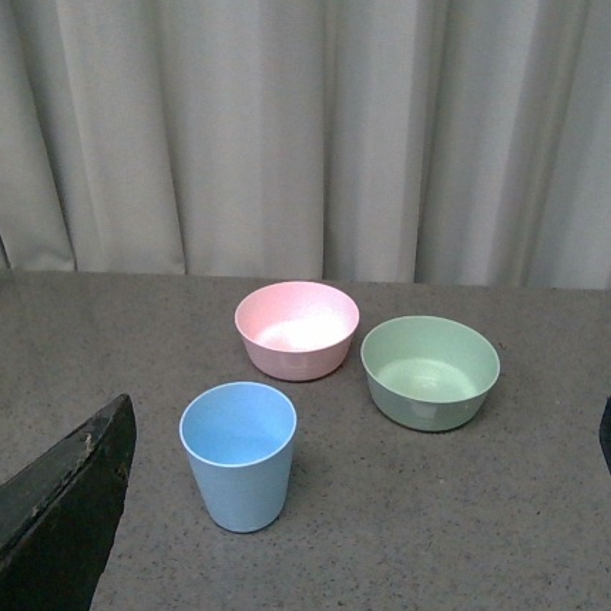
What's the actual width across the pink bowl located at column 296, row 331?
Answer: ~11.4 cm
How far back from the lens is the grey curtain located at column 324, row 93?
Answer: ~60.8 cm
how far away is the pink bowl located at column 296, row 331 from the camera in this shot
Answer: ~60.3 cm
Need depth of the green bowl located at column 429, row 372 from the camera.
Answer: ~54.1 cm
